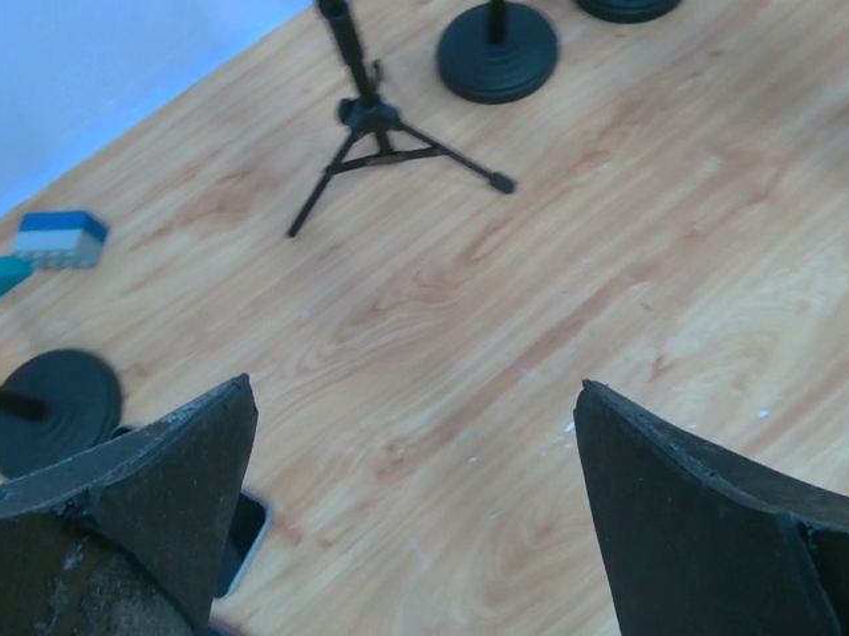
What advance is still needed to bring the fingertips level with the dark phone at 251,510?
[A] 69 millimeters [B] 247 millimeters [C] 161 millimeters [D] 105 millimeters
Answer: A
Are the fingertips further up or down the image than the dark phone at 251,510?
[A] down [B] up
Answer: B
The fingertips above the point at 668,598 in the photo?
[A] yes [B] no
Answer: A
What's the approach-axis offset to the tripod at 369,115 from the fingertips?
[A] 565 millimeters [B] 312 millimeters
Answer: B
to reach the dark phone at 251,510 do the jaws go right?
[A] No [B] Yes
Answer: A
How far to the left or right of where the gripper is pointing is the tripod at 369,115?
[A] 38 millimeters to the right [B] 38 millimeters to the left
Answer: B
